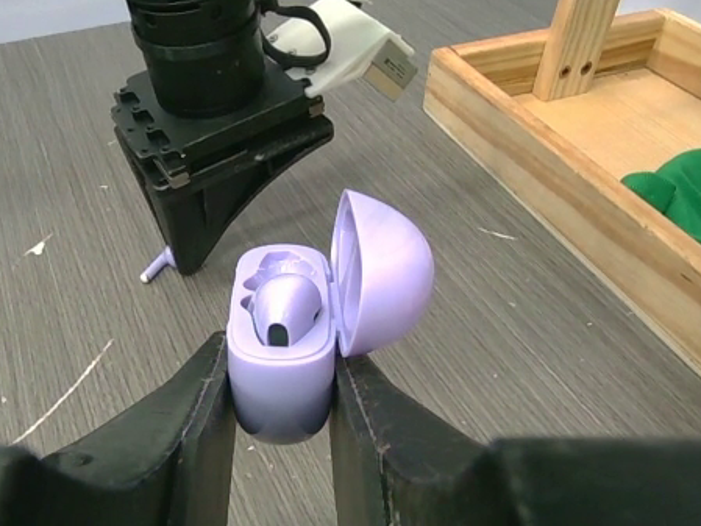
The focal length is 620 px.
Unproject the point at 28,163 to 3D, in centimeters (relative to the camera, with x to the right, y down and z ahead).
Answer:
(-23.5, -7.3, 42.9)

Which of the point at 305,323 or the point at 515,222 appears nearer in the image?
the point at 305,323

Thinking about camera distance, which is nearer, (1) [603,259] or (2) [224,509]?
(2) [224,509]

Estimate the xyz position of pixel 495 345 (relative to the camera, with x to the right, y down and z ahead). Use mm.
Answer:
(77, 45, 337)

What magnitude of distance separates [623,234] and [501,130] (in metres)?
0.113

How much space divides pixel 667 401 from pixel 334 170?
0.821 feet

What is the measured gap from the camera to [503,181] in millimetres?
438

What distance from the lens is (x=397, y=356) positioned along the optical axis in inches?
12.86

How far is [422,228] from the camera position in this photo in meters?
0.403

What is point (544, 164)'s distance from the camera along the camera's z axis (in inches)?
15.60

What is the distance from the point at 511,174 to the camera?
16.87 inches

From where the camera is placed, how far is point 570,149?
386mm

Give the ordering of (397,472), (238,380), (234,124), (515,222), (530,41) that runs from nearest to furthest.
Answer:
(397,472)
(238,380)
(234,124)
(515,222)
(530,41)

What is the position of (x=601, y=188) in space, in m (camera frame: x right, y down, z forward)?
(0.141, -0.042, 0.360)

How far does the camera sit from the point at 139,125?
0.295 m

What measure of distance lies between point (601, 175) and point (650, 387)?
4.82 inches

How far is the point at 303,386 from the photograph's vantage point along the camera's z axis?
0.354ft

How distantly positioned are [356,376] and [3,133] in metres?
0.455

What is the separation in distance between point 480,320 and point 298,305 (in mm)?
253

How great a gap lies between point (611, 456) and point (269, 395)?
79mm

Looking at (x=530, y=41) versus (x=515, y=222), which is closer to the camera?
(x=515, y=222)

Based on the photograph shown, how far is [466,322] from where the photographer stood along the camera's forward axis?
348 mm

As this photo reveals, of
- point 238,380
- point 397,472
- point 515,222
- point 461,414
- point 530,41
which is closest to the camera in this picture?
point 397,472
